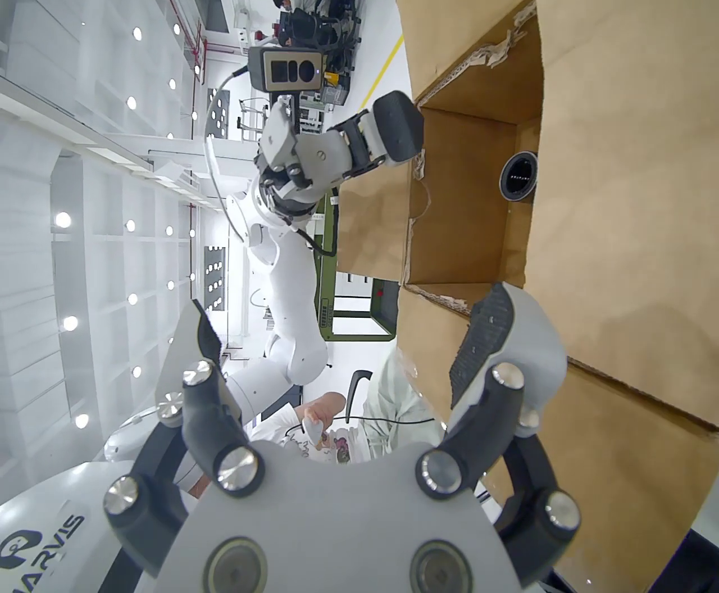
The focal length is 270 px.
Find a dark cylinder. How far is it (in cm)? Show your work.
Position in the image: (519, 175)
Opposite edges: (515, 201), (520, 152)
Size in pixels = √((520 - 515)² + (201 - 152)²) = 49 px
True size ≈ 5.1 cm
Distance from the camera = focal length · true size / size in pixels = 270 · 5.1 / 49 = 28.1 cm
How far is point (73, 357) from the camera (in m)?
3.88
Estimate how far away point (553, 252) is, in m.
0.16
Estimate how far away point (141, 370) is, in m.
5.25
